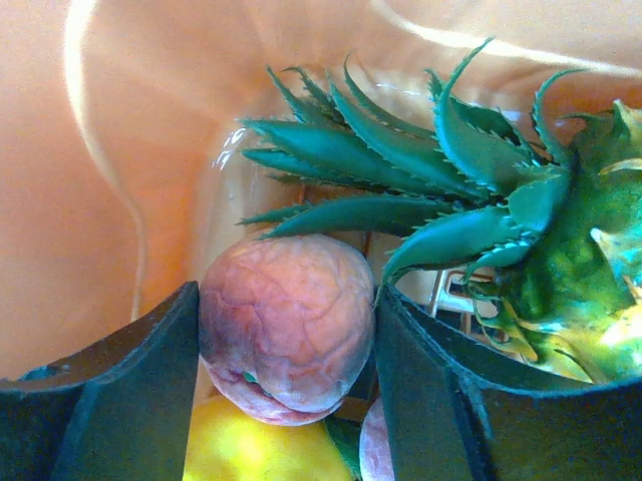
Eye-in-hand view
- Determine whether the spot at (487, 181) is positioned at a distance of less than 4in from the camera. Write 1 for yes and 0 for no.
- 0
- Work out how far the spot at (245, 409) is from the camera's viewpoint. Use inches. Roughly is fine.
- Approx. 5in.
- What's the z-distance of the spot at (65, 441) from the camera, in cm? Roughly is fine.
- Approx. 5cm.
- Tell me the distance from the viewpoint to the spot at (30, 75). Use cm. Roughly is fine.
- Approx. 7cm.
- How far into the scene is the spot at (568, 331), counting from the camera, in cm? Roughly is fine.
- Approx. 11cm.
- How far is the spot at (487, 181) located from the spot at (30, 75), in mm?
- Approx. 108mm.
